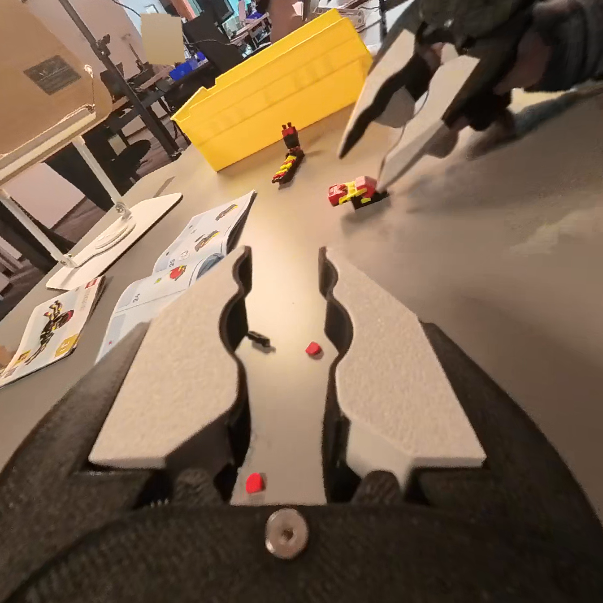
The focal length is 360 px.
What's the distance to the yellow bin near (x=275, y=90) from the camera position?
49.9 centimeters
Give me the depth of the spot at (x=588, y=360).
15.1 centimeters
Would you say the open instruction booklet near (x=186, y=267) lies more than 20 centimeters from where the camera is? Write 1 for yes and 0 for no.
1
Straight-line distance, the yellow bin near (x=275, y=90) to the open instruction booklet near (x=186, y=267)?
32.6 centimeters
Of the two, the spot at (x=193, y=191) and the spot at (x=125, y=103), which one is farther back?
the spot at (x=125, y=103)
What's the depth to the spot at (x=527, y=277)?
19.0 centimeters
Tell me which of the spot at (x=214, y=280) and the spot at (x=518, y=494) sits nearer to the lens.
the spot at (x=518, y=494)
